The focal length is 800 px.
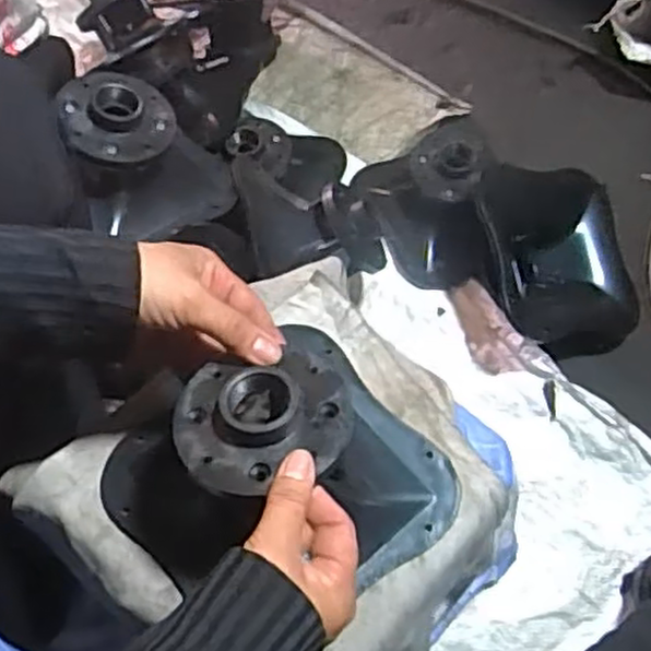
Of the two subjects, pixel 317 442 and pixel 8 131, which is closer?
pixel 317 442

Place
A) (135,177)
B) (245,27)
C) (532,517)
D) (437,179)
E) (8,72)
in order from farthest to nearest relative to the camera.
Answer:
(245,27) > (437,179) > (532,517) > (135,177) > (8,72)

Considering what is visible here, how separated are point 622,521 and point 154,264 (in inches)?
20.98

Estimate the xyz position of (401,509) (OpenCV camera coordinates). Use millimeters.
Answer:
(48, 116, 499)

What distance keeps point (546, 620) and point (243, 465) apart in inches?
16.71

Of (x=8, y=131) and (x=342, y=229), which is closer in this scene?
(x=8, y=131)

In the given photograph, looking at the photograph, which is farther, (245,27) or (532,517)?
(245,27)

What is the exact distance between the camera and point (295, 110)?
39.32 inches

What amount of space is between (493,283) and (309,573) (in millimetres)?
529

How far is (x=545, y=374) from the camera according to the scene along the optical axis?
782 millimetres

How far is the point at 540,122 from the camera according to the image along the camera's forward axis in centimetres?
98.6

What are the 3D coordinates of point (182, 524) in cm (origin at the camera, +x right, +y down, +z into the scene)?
(-8.9, 12.5, 49.9)

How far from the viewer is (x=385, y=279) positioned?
0.867 m

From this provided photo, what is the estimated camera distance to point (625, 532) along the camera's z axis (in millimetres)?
741

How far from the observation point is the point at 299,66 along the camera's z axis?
1036mm

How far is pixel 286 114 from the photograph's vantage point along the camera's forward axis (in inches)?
38.64

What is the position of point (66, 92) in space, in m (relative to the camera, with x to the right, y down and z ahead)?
(-0.210, -0.189, 0.659)

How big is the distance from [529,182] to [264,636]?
0.603 metres

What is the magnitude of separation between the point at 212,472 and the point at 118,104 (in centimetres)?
37.3

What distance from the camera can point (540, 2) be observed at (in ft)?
3.482

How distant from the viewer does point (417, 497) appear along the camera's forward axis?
50.2 centimetres

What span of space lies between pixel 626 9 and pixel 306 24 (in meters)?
0.395

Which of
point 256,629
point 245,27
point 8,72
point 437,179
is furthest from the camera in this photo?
point 245,27
